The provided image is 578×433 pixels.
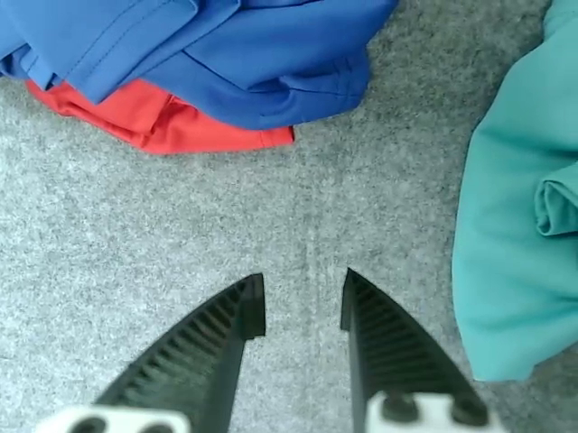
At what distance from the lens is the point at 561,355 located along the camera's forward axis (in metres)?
0.243

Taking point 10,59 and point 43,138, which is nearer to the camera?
point 10,59

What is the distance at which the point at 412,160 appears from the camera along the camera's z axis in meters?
0.231

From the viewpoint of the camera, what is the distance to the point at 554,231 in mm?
203

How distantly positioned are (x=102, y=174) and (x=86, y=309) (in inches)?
3.53

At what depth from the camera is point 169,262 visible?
0.835 feet

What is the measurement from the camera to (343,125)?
0.231 meters

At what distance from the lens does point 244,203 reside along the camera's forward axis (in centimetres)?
24.4

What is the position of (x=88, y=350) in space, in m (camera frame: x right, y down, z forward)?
(-0.131, 0.088, 0.271)

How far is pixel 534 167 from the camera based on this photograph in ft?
0.697

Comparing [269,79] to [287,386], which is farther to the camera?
[287,386]

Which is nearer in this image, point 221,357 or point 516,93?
point 221,357

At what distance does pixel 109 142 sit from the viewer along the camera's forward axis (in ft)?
0.805

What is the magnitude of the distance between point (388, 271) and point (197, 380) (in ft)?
0.574

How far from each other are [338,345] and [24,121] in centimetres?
23.5

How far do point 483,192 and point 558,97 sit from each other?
57 millimetres

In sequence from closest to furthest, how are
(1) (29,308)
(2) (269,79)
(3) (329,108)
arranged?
(2) (269,79), (3) (329,108), (1) (29,308)

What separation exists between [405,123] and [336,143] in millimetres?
39

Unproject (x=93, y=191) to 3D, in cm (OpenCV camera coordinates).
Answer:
(-11.9, -1.6, 25.1)

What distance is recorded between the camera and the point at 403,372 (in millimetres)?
89

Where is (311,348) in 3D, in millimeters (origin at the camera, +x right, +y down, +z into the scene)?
(15, 82, 255)

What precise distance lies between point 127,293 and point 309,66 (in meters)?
0.177

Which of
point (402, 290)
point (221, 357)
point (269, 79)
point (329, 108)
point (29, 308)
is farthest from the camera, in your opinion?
point (29, 308)
